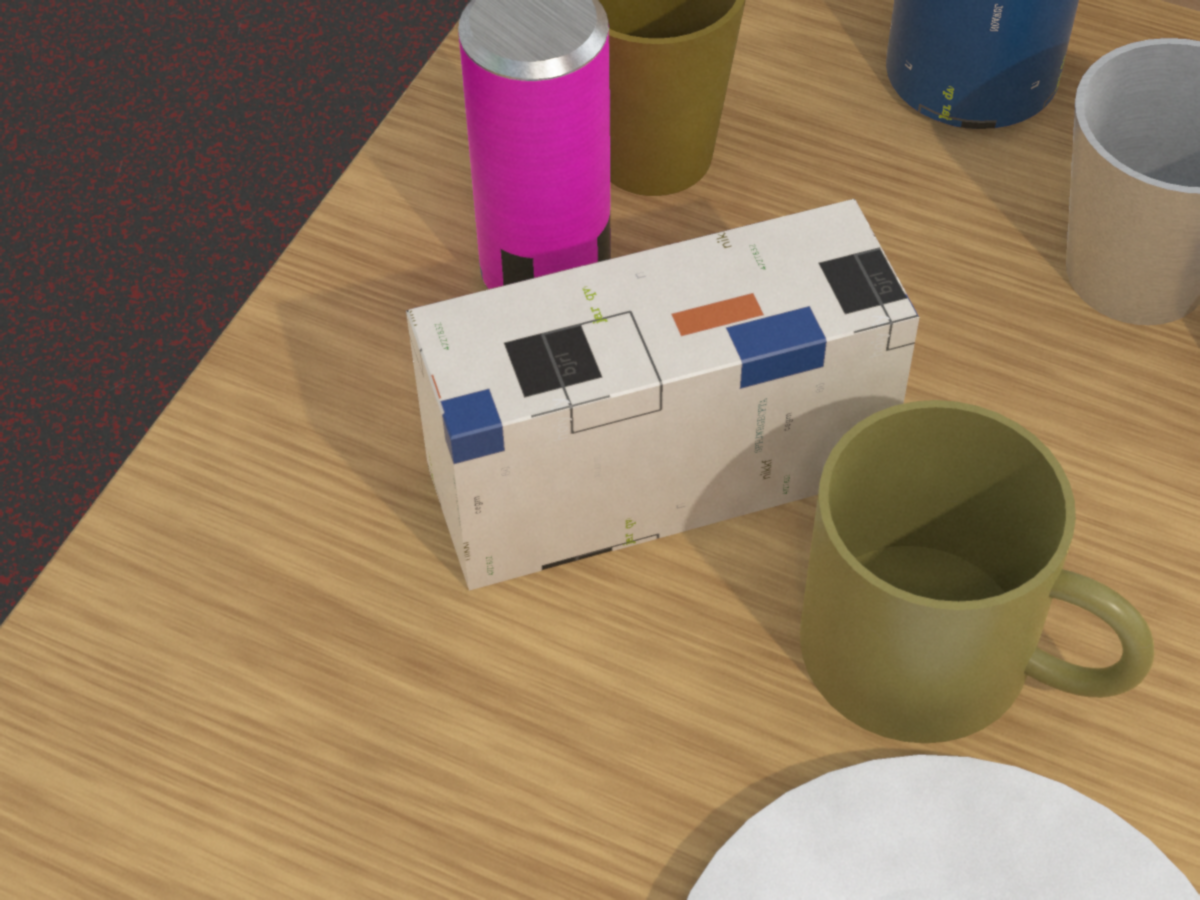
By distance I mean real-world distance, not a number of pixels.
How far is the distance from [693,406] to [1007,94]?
0.25 meters

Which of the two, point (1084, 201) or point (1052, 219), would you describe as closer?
point (1084, 201)

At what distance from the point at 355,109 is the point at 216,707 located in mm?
1494

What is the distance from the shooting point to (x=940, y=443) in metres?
0.66

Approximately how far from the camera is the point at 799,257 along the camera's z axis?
0.68 meters

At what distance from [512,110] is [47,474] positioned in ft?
4.05

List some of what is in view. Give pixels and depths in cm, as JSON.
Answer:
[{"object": "can", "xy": [537, 134], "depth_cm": 70.1}, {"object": "mug", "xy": [947, 540], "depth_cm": 70.6}]

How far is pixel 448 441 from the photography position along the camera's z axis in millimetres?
643

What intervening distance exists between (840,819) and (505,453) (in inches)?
6.37

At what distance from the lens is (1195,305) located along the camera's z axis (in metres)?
0.78

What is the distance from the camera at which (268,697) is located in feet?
2.25

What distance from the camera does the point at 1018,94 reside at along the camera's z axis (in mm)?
823

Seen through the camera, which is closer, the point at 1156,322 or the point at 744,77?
the point at 1156,322

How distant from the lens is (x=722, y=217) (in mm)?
816

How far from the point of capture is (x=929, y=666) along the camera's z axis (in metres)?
0.63

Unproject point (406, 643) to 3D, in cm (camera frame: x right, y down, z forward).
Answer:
(-6.9, 6.9, 69.7)

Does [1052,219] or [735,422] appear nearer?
[735,422]

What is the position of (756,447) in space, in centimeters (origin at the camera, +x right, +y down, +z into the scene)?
(5.5, -0.1, 69.4)
